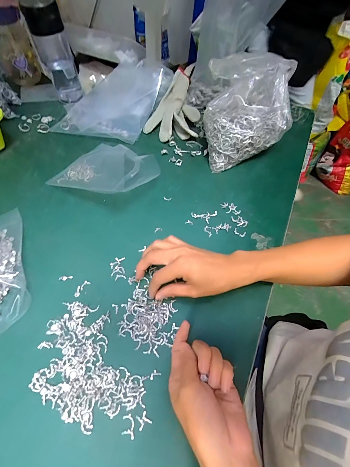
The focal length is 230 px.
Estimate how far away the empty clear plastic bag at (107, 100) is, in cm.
54.5
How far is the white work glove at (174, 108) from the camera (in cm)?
54.5
